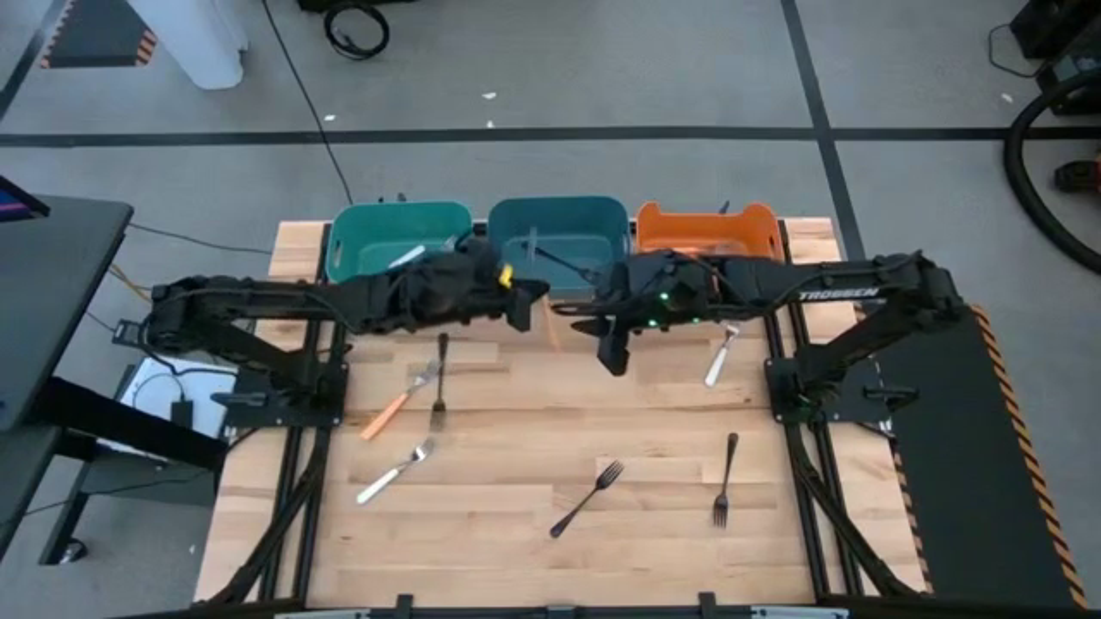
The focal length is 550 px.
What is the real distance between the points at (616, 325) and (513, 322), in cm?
14.1
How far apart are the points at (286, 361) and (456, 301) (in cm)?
33.4
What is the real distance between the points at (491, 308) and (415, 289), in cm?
12.3
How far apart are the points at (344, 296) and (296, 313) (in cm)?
6.2
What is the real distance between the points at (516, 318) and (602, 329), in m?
0.121
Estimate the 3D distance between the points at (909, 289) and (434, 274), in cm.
55.8
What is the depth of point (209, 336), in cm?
67.9
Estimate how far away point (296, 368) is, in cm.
89.2
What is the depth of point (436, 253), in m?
0.681
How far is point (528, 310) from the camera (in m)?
0.729
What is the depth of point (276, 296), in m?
0.674
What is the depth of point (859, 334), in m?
0.805
